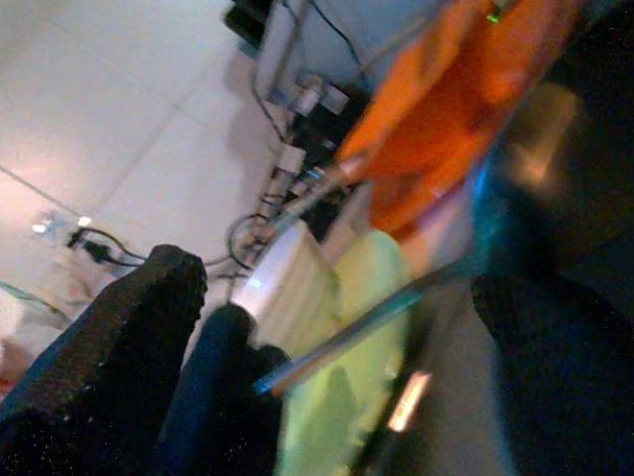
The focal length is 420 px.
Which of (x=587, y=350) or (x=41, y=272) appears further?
(x=41, y=272)

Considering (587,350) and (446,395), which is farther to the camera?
(446,395)

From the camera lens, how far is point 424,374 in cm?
18.7

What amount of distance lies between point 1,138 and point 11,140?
16 mm

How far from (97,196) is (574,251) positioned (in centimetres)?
80.8

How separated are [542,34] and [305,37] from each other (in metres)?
0.448

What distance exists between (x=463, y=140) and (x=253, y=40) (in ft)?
1.995

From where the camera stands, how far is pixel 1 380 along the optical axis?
63.9 cm

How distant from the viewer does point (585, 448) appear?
65mm

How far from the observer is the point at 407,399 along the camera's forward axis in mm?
185

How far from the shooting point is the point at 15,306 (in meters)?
0.648

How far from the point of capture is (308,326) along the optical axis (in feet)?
0.844

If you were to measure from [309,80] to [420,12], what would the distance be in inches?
11.00

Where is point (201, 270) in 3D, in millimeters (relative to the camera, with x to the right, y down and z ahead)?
(-27, 8, 98)

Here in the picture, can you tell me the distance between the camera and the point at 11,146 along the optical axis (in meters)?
0.732

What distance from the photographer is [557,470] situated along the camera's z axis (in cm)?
6.9

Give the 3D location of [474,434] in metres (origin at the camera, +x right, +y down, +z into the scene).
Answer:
(0.055, 0.069, 0.147)

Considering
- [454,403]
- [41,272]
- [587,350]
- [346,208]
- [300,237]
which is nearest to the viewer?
[587,350]

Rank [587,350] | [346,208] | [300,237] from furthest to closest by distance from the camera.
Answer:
[346,208], [300,237], [587,350]

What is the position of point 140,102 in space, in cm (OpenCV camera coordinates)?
(-33.6, -25.7, 79.1)

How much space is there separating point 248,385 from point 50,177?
0.787 m

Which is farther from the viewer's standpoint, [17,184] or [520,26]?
[17,184]

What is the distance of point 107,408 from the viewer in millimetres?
61
